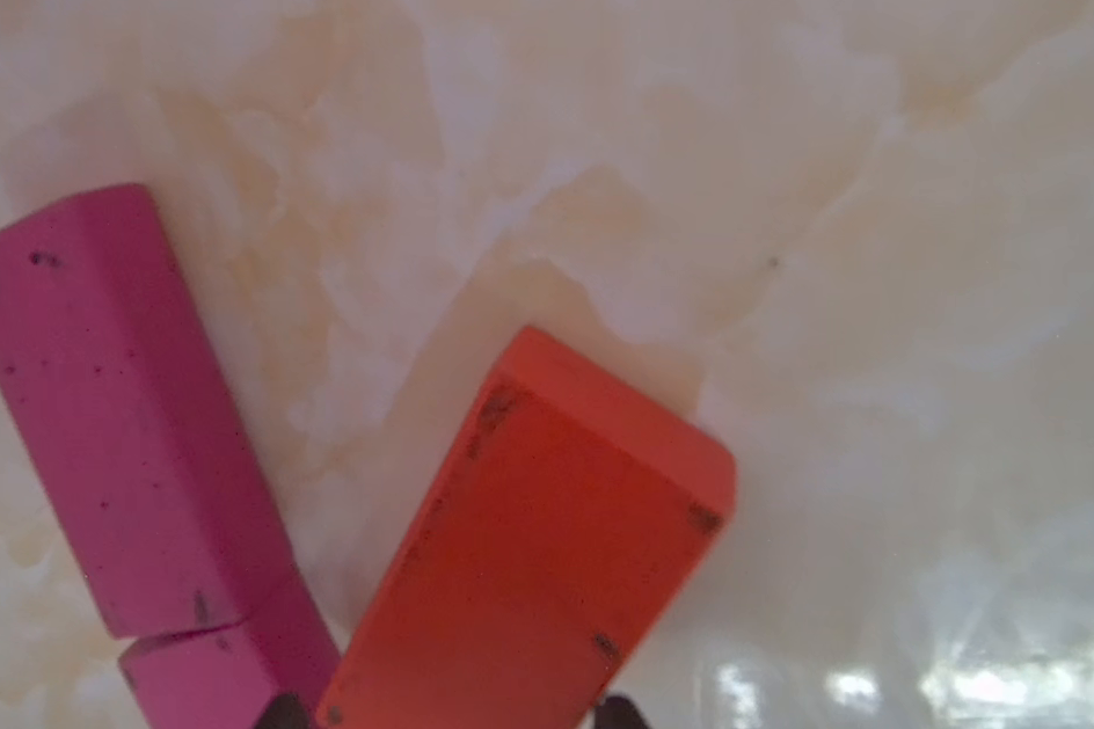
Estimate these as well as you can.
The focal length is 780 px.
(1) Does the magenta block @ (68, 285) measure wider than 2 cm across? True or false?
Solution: True
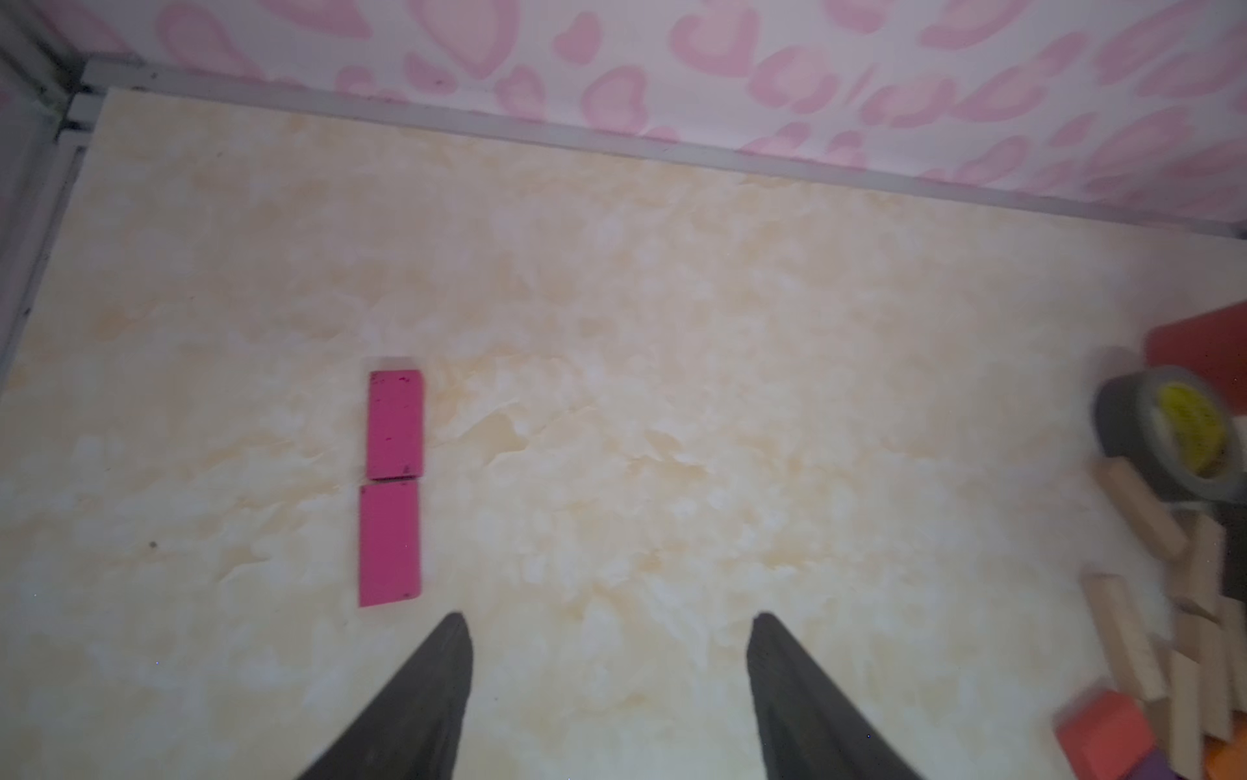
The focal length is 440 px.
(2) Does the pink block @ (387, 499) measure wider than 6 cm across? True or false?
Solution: False
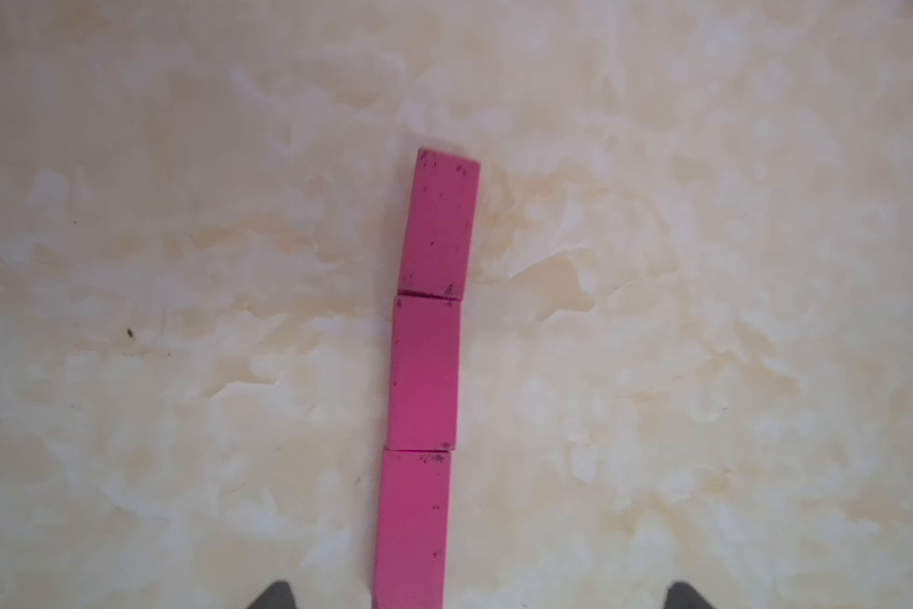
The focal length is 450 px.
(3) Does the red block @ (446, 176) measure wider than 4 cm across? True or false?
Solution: False
